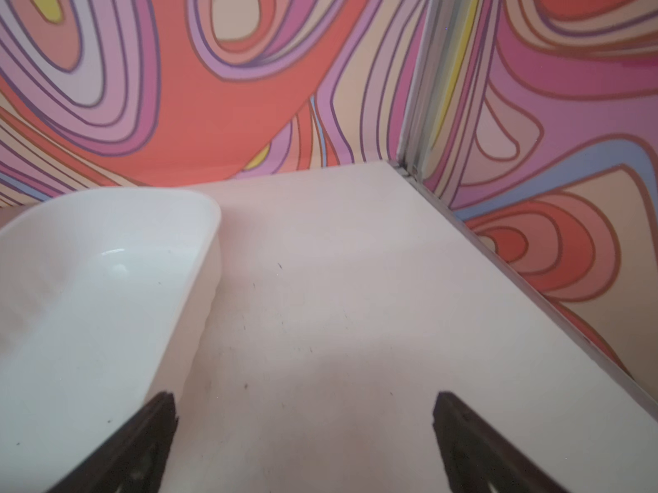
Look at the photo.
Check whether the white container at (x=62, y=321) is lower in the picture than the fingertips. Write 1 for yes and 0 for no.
0.

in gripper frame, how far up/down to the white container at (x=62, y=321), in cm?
Shift 6.5 centimeters down.

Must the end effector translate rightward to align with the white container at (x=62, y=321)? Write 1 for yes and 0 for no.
0

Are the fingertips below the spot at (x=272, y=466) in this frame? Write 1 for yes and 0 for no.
0.

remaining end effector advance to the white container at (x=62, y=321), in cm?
That'd be 11.9 centimeters.

